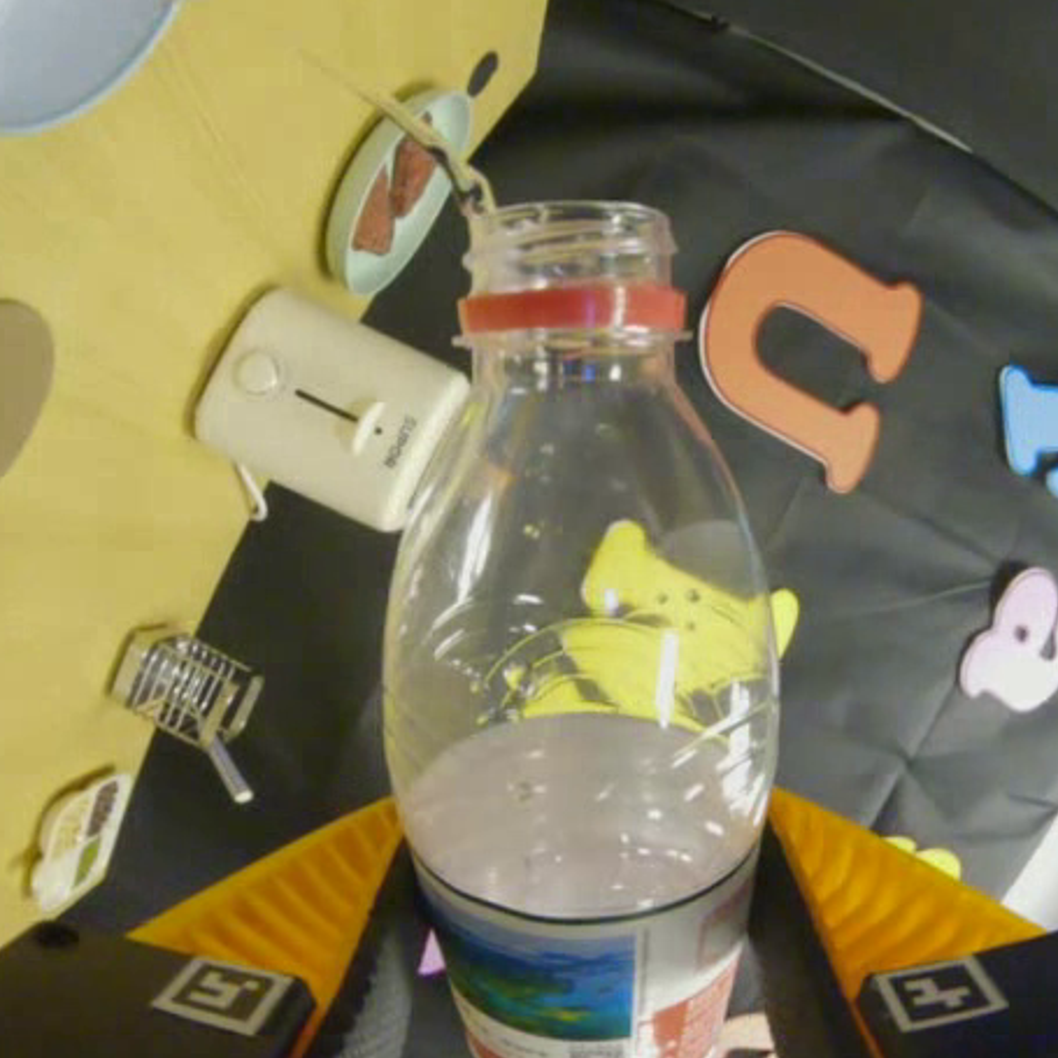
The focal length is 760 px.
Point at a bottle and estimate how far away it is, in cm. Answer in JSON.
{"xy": [589, 617], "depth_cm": 9.4}
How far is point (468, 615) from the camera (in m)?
0.097
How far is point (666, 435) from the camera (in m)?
0.101
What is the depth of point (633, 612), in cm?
9.4
